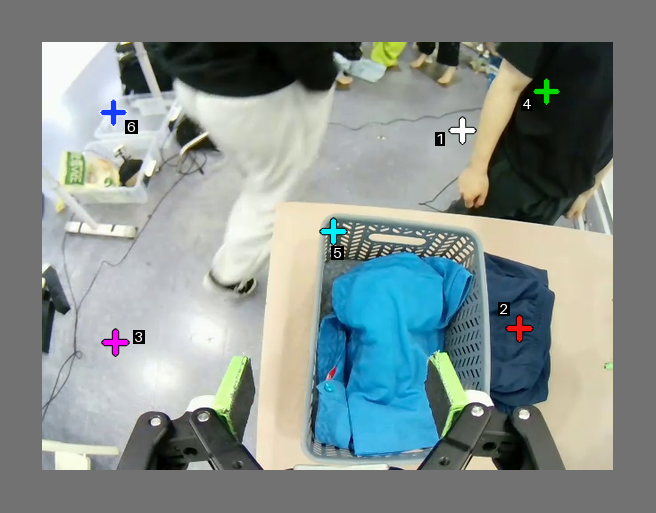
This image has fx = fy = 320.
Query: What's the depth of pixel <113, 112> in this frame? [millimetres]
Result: 1633 mm.
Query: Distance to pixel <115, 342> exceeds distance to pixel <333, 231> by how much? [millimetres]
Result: 767 mm.
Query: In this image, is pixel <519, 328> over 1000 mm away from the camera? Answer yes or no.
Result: No.
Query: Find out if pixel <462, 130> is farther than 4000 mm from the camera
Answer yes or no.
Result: No.
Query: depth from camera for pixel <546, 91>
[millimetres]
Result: 490 mm.
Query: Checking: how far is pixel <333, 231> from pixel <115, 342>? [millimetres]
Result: 1301 mm.
